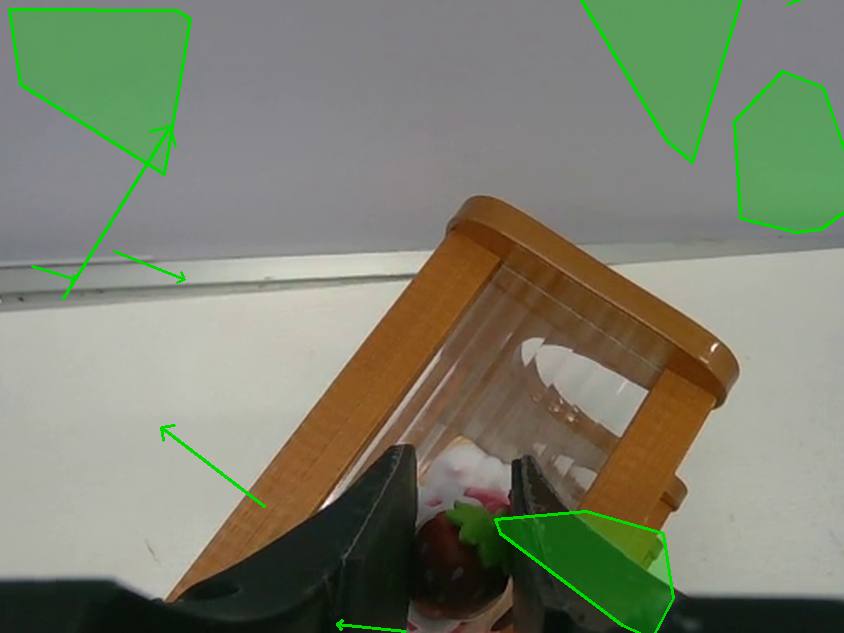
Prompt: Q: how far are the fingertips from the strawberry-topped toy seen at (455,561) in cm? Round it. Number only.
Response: 2

